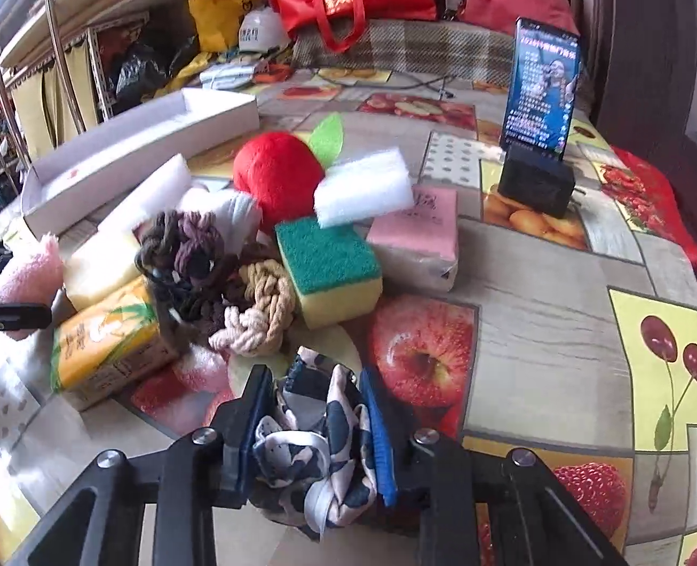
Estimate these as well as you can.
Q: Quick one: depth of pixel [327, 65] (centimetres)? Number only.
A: 70.7
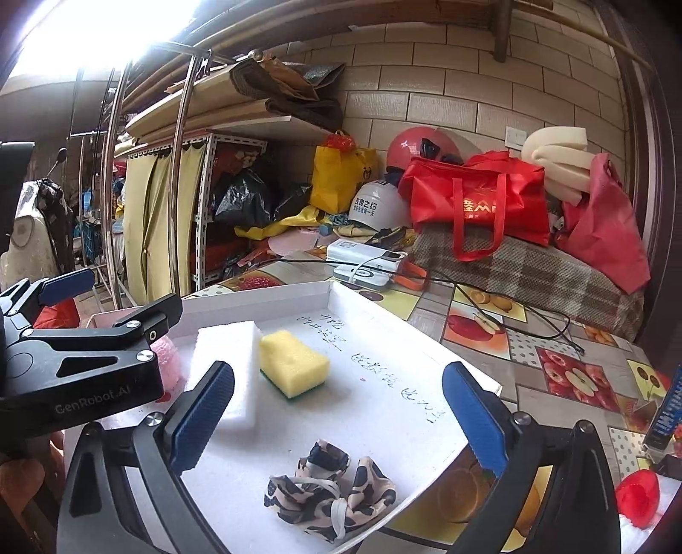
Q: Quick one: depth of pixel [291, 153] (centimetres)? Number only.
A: 106.8
